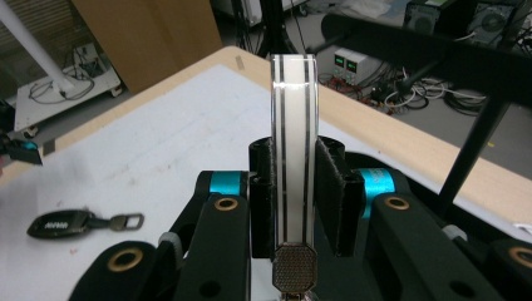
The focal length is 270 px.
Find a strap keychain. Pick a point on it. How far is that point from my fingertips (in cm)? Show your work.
Where the fingertips would meet: pixel (287, 166), depth ≈ 11.2 cm
Strap keychain: pixel (67, 222), depth ≈ 34.0 cm
Forward = object depth - fingertip depth = 34.0 - 11.2 = 22.8 cm
Right of the fingertips ≈ -25.8 cm
Down from the fingertips ≈ 8.5 cm
Straight-line distance = √(forward² + right² + down²) = √(22.8² + (-25.8)² + 8.5²) = 35.5 cm
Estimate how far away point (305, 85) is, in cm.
8.7
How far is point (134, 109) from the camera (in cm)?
52.0
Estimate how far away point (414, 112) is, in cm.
126.6
